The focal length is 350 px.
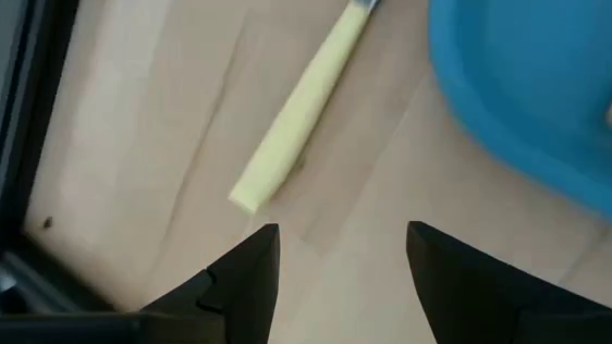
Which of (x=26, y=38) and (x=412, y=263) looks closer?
(x=412, y=263)

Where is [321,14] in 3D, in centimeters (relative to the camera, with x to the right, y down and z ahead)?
(0.7, -7.4, 16.5)

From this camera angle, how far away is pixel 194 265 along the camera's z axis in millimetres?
206

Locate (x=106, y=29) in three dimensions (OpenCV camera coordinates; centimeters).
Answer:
(-11.8, -8.4, 20.7)

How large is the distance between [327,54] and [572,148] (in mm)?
106

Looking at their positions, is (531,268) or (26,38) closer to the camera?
(531,268)

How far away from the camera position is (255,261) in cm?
7.9

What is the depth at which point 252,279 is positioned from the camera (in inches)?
2.93

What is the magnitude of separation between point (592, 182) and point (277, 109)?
0.435ft

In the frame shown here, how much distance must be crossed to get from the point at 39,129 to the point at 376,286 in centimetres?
23.4

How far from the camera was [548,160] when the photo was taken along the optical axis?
0.125 metres

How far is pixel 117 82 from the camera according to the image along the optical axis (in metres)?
0.209

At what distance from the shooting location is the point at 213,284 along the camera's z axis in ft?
0.223

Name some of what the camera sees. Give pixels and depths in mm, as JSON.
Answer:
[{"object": "yellow-handled knife", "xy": [295, 115], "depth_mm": 171}, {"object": "tray", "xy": [534, 82], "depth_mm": 138}, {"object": "wooden table", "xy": [154, 136], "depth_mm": 205}]

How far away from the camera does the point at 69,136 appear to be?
227mm

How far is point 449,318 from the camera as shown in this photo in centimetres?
8.1

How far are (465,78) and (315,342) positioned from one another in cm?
14.7

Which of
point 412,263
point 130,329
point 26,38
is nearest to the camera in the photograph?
point 130,329
